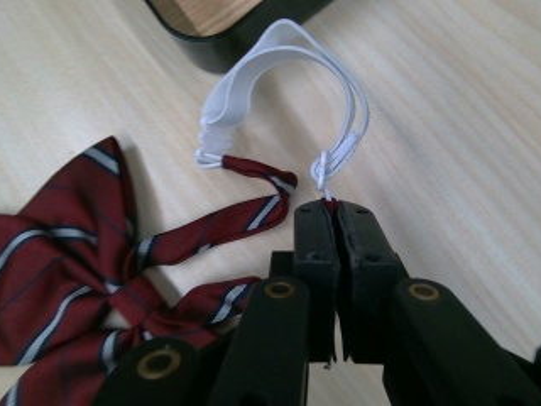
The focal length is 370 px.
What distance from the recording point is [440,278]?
0.145m

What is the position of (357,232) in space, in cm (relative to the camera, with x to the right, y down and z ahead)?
(2.1, 0.7, 8.7)

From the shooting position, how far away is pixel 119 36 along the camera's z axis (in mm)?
170

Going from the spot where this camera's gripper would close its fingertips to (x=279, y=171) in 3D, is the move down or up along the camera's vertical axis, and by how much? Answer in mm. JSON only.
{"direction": "up", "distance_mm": 19}

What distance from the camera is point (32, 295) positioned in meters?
0.152

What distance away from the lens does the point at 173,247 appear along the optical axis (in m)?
0.152

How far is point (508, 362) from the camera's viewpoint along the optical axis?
0.165 feet

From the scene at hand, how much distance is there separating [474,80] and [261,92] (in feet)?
0.299

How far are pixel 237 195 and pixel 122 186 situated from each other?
0.150 ft

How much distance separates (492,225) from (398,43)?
0.285 ft

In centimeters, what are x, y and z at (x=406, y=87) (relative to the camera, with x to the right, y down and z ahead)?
(5.8, -5.0, 15.3)

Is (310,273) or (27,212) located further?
(27,212)

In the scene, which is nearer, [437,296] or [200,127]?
[437,296]

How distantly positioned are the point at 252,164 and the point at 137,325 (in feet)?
0.249

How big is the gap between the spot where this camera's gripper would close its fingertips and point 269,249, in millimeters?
47

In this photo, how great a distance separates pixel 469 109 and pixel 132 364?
0.154 m

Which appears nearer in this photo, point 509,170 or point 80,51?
point 509,170

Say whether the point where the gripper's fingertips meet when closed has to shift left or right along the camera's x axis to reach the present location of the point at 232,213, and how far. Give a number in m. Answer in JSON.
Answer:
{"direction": "left", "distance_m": 0.031}

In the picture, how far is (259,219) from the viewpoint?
0.153 metres

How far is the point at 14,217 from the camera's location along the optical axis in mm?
161

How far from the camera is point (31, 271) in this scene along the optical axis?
0.497ft

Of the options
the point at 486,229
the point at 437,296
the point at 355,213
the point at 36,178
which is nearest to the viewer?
the point at 437,296

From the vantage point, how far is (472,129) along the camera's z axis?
0.488 feet

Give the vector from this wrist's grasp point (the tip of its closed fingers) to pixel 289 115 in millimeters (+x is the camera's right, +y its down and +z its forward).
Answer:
(-7, -44, 47)

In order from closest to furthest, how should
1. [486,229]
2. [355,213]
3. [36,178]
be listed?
[355,213], [486,229], [36,178]

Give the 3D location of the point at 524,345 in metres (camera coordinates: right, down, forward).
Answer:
(0.101, 0.057, 0.139)

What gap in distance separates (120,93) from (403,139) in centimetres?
12.5
